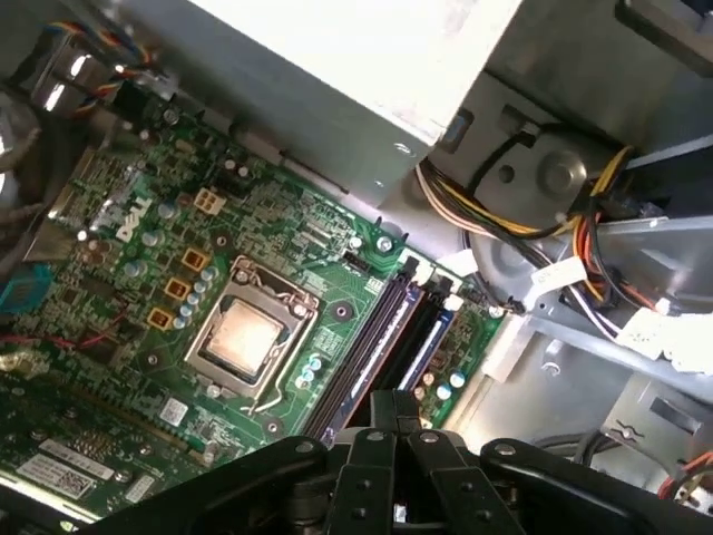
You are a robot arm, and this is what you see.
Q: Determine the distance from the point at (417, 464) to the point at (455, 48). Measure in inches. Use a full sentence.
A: Going straight from the point at (417, 464) to the point at (455, 48) covers 4 inches.
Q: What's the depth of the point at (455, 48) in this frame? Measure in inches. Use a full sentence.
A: In this image, the depth of the point at (455, 48) is roughly 4 inches.
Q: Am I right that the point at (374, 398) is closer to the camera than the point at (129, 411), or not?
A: yep
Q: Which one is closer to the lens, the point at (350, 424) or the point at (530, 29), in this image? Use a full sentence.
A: The nearer to the camera, of the point at (350, 424) and the point at (530, 29), is the point at (530, 29).
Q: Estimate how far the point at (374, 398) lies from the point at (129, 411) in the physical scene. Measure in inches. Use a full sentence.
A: The actual distance between the point at (129, 411) and the point at (374, 398) is close to 6 inches.
